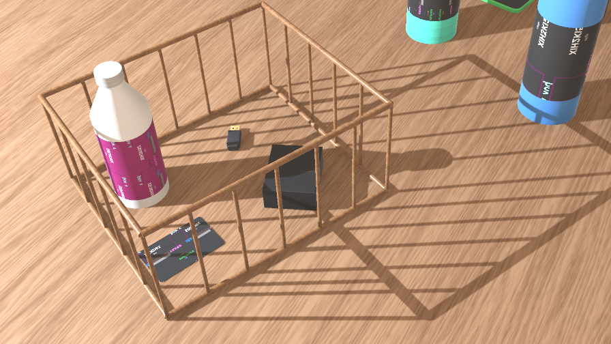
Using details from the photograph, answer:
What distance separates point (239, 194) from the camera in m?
0.891

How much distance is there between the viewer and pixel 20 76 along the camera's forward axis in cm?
107.9

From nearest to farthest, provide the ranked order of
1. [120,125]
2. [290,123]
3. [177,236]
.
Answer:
[120,125], [177,236], [290,123]

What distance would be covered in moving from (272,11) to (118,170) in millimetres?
275

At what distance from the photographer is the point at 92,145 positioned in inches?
38.03

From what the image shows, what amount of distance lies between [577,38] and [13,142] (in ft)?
2.382

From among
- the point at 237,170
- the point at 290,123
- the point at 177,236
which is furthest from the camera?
the point at 290,123

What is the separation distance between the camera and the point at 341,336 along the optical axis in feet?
2.447

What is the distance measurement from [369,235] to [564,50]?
32.2cm

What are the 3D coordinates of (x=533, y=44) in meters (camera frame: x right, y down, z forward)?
(0.280, -0.157, 0.901)

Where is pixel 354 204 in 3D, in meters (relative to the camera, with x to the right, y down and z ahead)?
(0.058, 0.038, 0.853)

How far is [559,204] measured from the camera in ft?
2.814

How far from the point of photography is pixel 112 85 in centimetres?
77.3

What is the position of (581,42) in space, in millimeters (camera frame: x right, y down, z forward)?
(325, -152, 863)

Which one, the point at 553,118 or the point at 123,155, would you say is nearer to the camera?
the point at 123,155

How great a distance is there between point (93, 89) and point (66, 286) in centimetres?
34.6

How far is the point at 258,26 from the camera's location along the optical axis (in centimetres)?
114.2

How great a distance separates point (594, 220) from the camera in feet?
2.752

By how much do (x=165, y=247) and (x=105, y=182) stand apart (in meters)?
0.147

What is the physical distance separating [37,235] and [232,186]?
0.294 metres

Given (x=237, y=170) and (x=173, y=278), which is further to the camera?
(x=237, y=170)

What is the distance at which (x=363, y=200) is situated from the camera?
2.839ft

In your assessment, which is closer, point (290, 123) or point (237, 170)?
point (237, 170)
